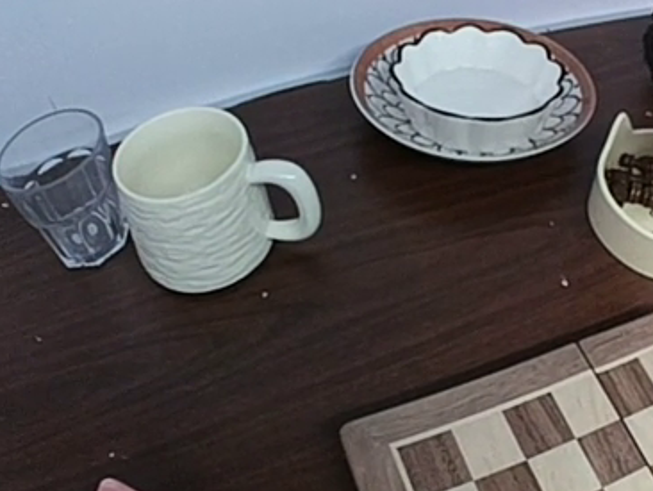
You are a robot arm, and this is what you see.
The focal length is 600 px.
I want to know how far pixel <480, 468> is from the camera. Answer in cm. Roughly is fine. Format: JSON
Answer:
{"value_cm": 28}
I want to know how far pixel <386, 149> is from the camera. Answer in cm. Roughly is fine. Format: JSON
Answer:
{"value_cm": 48}
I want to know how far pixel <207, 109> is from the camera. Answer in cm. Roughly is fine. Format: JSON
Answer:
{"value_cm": 40}
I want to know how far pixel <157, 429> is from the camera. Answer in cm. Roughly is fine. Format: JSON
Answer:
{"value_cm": 34}
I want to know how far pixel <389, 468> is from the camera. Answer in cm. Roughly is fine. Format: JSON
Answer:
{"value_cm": 29}
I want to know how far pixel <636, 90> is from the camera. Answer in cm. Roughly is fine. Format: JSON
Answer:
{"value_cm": 51}
